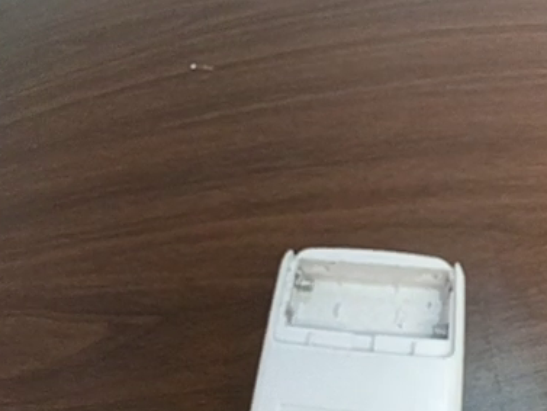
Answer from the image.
Looking through the camera, point (433, 150) is about 179 millimetres away.
Point (511, 349) has a depth from the camera of 128 millimetres.
The distance from the camera to point (179, 366) is 147 millimetres.
By my estimate, point (425, 235) is 157 millimetres from the camera.
